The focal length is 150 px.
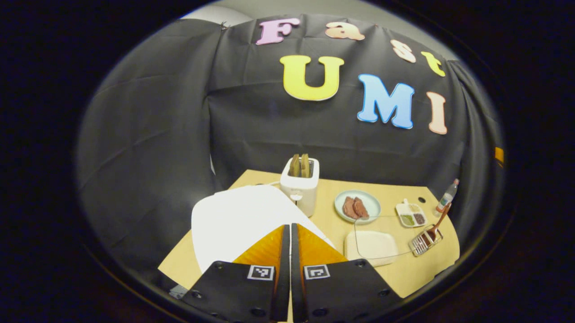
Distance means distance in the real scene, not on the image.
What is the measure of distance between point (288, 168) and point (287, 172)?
42 millimetres

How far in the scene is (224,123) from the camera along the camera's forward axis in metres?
0.833

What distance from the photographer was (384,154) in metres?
0.707

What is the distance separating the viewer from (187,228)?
72.0cm

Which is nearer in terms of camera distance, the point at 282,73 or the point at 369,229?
the point at 369,229

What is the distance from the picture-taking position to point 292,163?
22.58 inches

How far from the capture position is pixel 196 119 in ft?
2.378

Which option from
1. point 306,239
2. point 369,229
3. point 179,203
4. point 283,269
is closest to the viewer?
point 283,269

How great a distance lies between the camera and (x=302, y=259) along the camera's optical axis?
76 mm

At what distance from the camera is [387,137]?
0.665m

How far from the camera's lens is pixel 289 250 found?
0.295 ft

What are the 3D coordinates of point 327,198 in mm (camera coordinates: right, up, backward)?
(187, -195, -643)

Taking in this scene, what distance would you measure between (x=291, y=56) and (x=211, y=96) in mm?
595

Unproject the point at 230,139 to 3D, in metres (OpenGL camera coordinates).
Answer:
(-0.380, 0.172, -0.873)

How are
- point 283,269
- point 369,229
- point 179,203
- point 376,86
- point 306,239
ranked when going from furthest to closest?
point 179,203 → point 376,86 → point 369,229 → point 306,239 → point 283,269

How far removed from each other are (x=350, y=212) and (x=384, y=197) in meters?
0.271

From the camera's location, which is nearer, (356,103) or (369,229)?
(369,229)

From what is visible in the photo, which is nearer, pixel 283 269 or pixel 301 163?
pixel 283 269

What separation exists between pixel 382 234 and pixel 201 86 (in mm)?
1275

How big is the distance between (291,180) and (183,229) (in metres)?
0.868

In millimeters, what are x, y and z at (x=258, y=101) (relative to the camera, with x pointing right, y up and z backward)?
(-170, 402, -748)

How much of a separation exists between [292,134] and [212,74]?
744mm

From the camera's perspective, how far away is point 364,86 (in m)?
0.582
